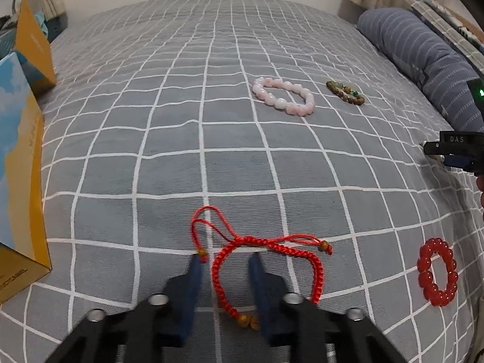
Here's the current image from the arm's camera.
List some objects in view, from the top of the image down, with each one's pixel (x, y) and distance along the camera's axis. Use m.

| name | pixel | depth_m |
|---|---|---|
| pink bead bracelet | [259, 85] | 0.198 |
| brown bead bracelet | [347, 94] | 0.232 |
| red braided string bracelet | [237, 241] | 0.123 |

